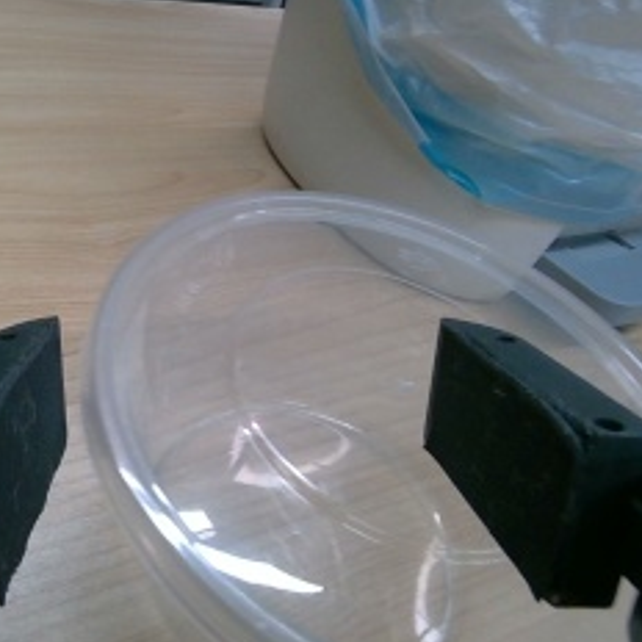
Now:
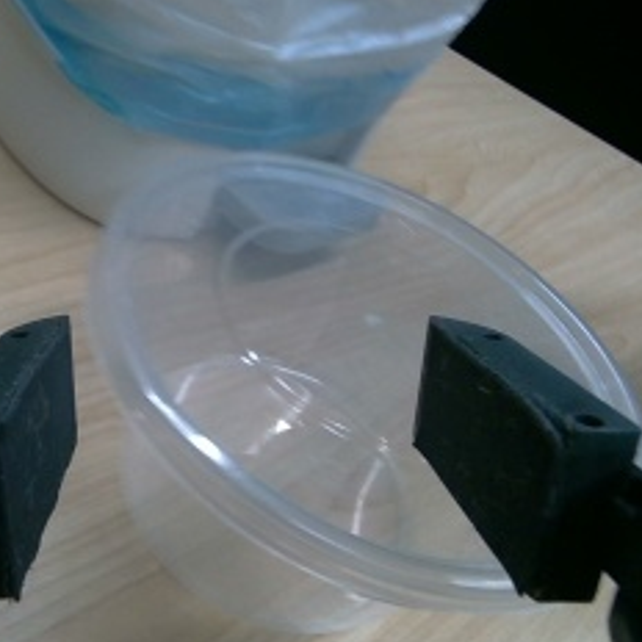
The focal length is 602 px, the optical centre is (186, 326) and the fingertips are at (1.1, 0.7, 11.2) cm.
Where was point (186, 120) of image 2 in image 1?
[538, 198]
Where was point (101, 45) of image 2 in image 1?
[476, 132]
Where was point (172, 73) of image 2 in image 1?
[542, 158]
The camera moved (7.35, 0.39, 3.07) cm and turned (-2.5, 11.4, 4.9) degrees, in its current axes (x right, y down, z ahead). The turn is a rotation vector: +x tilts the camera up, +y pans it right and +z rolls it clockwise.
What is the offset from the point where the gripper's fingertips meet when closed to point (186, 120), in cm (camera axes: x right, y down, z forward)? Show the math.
Match in image 1: (538, 198)
Lens distortion: small
Corrected for the turn = (538, 198) rotated by (2.5, -11.4, -4.9) degrees = (383, 160)
Shift in x = 383 - 186 = 197 px
Pixels from centre = 383 - 186 = 197 px
Depth = (focal length * move right - pixels from centre * move ahead) / shift = (602 * 7.35 - 197 * 3.07) / 197 = (4424.7 - 604.79) / 197 = 3819.91 / 197 = 19.4 cm
Right of the camera = (x - centre x) * depth / focal length = (186 - 186) * 19.4 / 602 = 0.0 cm
Down from the camera = (y - centre y) * depth / focal length = (120 - 326) * 19.4 / 602 = -6.6 cm
From the fingertips = (right, down, depth) - fingertips = (0.0, -6.6, 19.4) - (1.1, 0.7, 11.2) = (-1.1, -7.3, 8.2) cm
Would the fingertips close on that exact spot? no
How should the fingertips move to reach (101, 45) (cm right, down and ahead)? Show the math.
Match in image 1: (476, 132)
Lens distortion: small
Corrected for the turn = (476, 132) rotated by (2.5, -11.4, -4.9) degrees = (326, 99)
Shift in x = 326 - 101 = 225 px
Pixels from centre = 326 - 186 = 140 px
Depth = (focal length * move right - pixels from centre * move ahead) / shift = (602 * 7.35 - 140 * 3.07) / 225 = (4424.7 - 429.8) / 225 = 3994.9 / 225 = 17.8 cm
Right of the camera = (x - centre x) * depth / focal length = (101 - 186) * 17.8 / 602 = -2.5 cm
Down from the camera = (y - centre y) * depth / focal length = (45 - 326) * 17.8 / 602 = -8.3 cm
From the fingertips = (right, down, depth) - fingertips = (-2.5, -8.3, 17.8) - (1.1, 0.7, 11.2) = (-3.6, -9.0, 6.6) cm
Would the fingertips close on that exact spot? no
